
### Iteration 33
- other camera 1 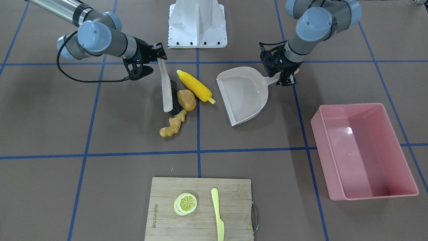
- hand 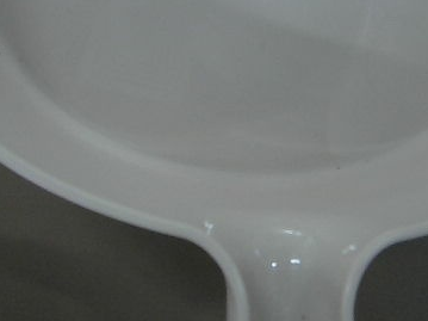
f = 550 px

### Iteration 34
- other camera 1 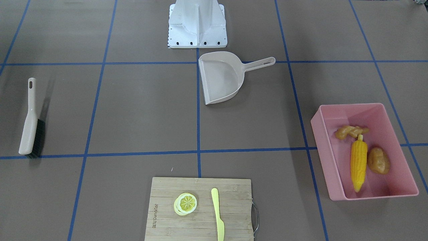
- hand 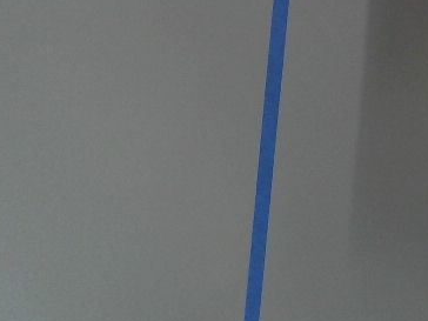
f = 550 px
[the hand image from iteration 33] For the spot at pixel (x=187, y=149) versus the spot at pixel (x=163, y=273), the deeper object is the spot at pixel (x=163, y=273).
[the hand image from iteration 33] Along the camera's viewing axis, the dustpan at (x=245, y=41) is 0.194 m out.
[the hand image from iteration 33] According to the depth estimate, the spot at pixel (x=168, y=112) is 0.189 m from the camera.
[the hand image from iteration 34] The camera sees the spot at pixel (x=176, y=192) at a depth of 0.359 m.
